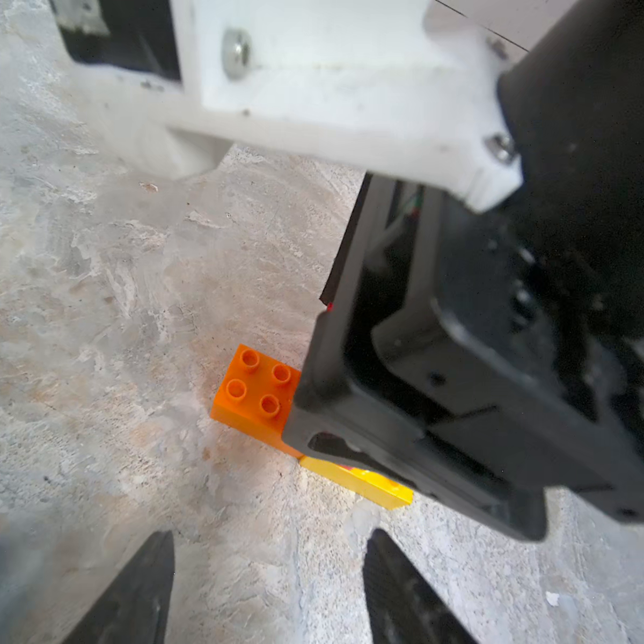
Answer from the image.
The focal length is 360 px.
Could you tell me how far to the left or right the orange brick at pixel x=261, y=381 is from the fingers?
0.4cm to the left

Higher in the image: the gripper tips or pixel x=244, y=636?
the gripper tips

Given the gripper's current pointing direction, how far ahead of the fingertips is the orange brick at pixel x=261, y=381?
7.6cm

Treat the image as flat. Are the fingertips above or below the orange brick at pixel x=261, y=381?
below

